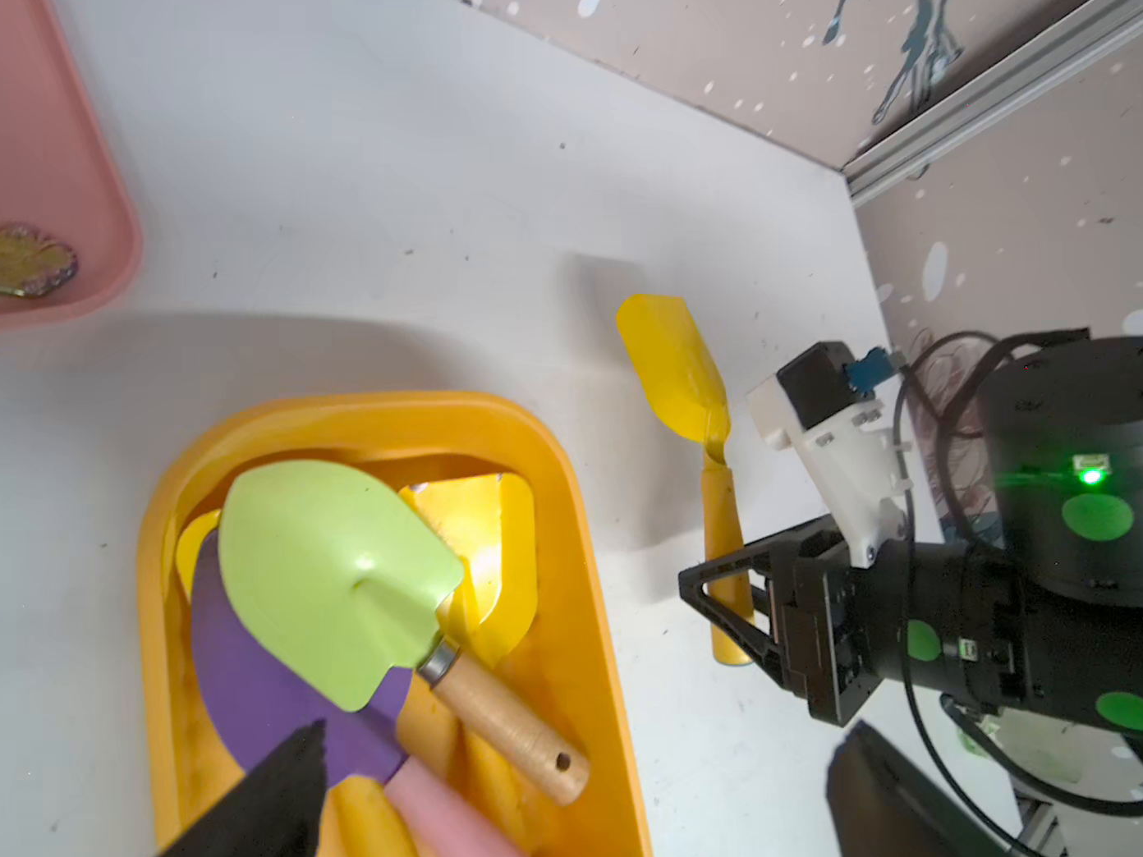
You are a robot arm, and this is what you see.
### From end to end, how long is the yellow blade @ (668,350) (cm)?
9.3 centimeters

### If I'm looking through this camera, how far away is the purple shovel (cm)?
20.5 centimeters

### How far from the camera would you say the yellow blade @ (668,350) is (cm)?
30.5 centimeters

